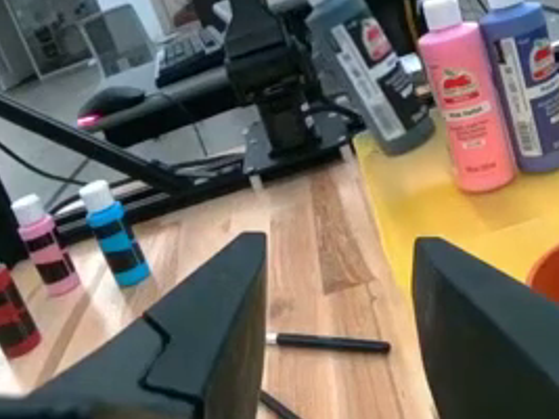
spatial distance the surface at [377, 275] to the surface at [158, 200] (cm) = 36.2
spatial distance the surface at [331, 269] to the surface at [312, 342] (cm) = 9.9
spatial distance the surface at [472, 179] to the surface at [461, 407] (cm) = 50.6
the surface at [158, 200]/the surface at [472, 179] closer to camera = surface at [472, 179]
